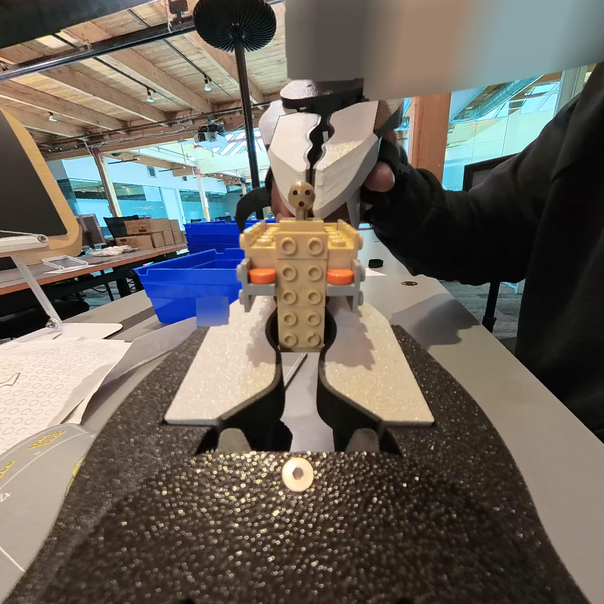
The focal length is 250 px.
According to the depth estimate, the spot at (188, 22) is 9.3 feet from the camera.
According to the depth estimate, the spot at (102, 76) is 14.4 feet from the camera.
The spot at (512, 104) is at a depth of 12.5 feet.
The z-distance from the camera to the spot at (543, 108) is 11.6 feet.
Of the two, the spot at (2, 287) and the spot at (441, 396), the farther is the spot at (2, 287).
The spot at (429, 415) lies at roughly 0.2 feet from the camera.
